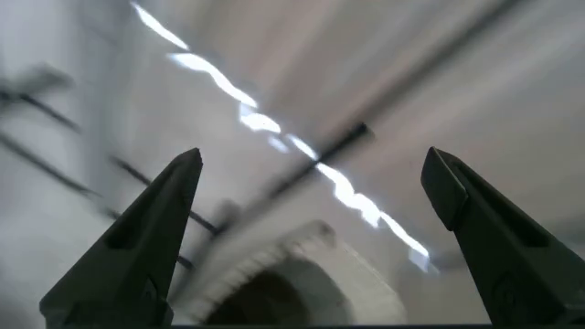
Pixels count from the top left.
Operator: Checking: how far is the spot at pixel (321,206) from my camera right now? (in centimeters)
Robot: 137.7 centimeters
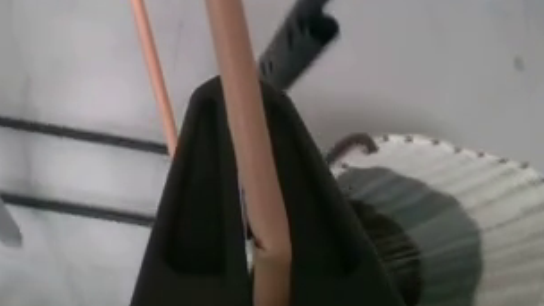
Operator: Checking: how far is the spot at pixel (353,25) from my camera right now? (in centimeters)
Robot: 132.5 centimeters
